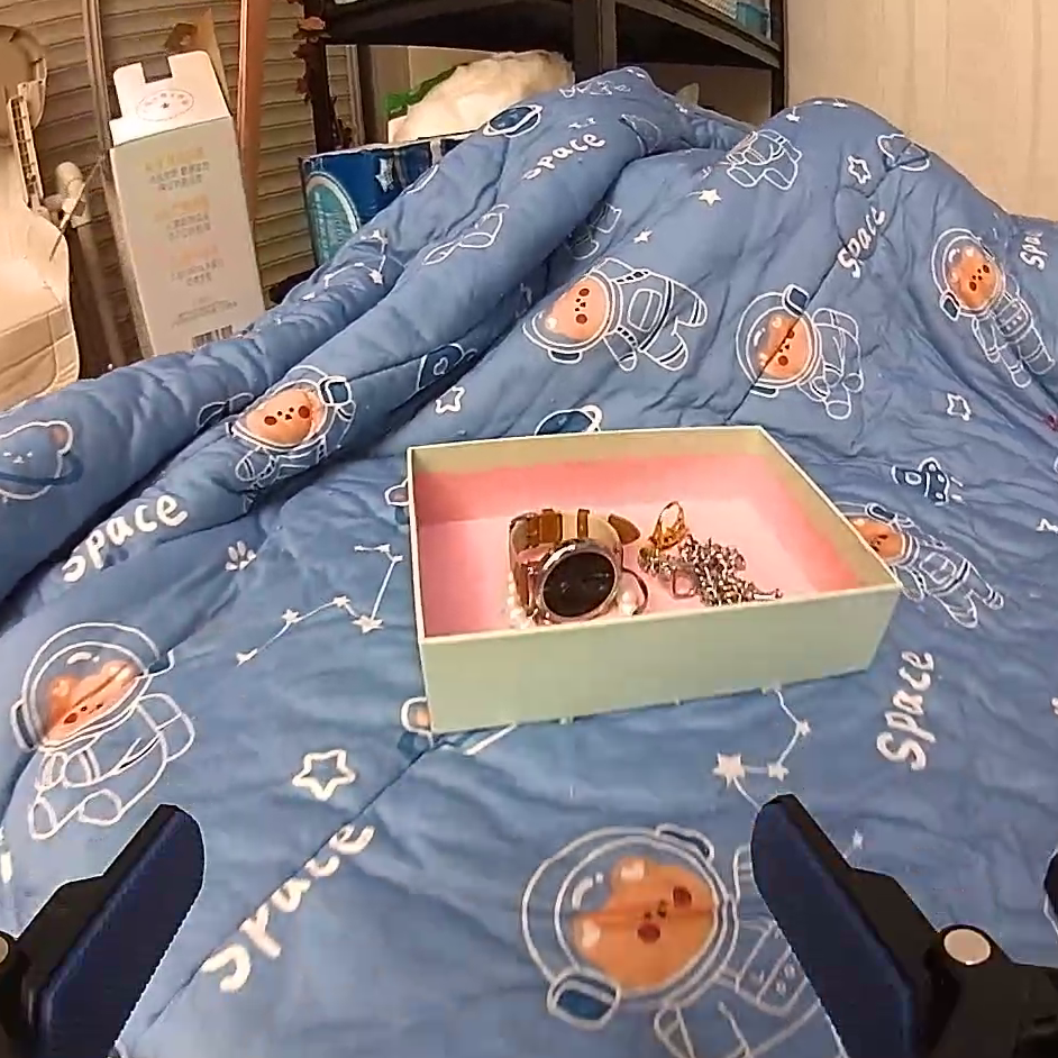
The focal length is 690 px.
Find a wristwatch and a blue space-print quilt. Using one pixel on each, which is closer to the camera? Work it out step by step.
Wristwatch: at (571, 574), depth: about 29.5 cm
Blue space-print quilt: at (409, 1046), depth: about 16.5 cm
Comparison: 16.5 < 29.5
Closer: blue space-print quilt
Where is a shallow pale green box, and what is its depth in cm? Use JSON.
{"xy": [483, 681], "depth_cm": 24.9}
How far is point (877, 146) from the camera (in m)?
0.376
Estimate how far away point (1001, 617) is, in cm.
29.5
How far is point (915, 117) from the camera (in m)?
0.868
